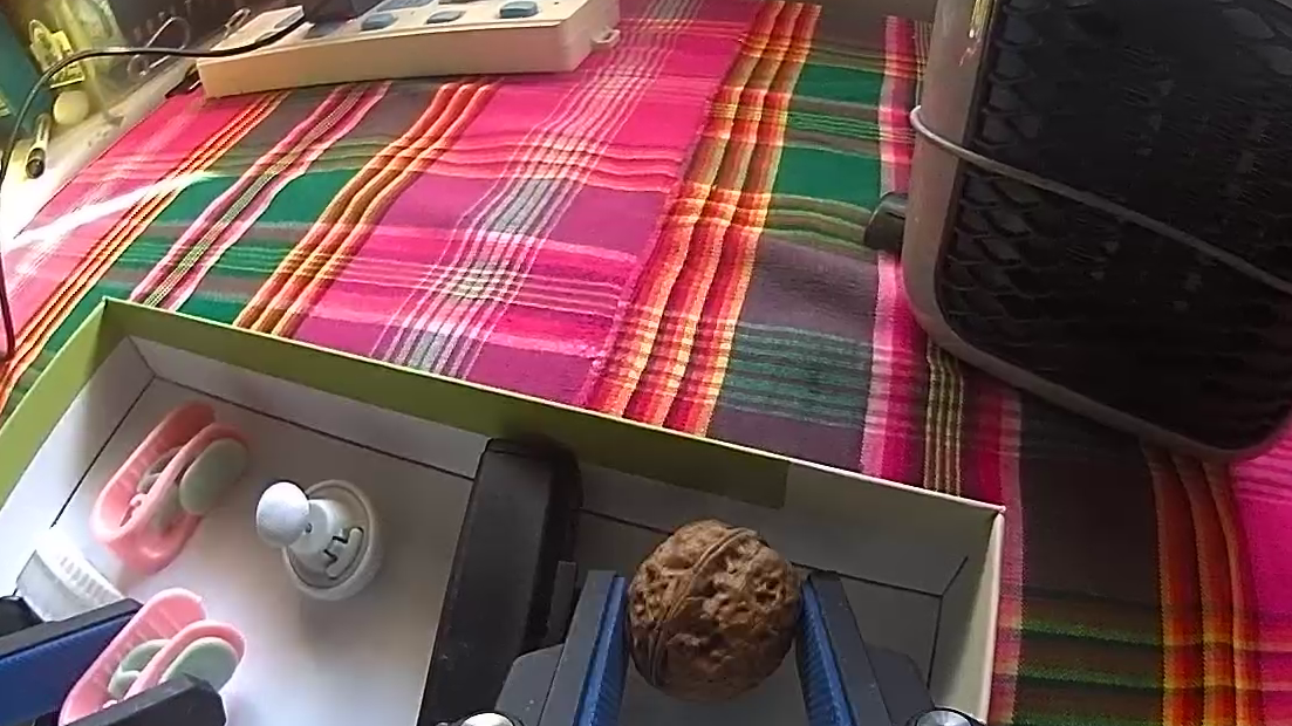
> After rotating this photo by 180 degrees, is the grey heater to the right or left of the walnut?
left
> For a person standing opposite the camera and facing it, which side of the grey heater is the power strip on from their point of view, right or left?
right
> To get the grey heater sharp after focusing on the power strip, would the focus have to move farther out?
no
